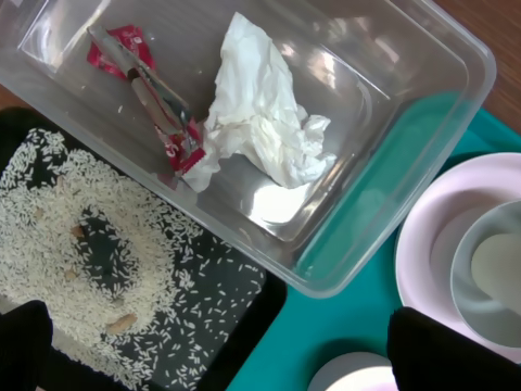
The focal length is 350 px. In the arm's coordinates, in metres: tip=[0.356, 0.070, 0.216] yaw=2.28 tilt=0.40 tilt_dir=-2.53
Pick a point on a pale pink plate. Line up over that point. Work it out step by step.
Pale pink plate: pixel (498, 178)
Going straight down, the gripper lands at: (210, 220)
Error right in the image ≈ 0.255 m
Error up in the image ≈ 0.039 m
Image right, in the arm's axes = (cos(yaw), sin(yaw)) = (cos(2.28), sin(2.28)) = (-0.651, 0.759)
Image up, in the arm's axes = (-sin(yaw), cos(yaw)) = (-0.759, -0.651)
Move = error right × image right + error up × image up = 0.255 × (-0.651, 0.759) + 0.039 × (-0.759, -0.651) = (-0.196, 0.168) m
Target = tip + move = (0.356, 0.070) + (-0.196, 0.168) = (0.160, 0.238) m
Distance to move = √((-0.196)² + 0.168²) = 0.258 m
Lined up before the move (within 0.02 m)? 0.258 ≥ 0.02, so no
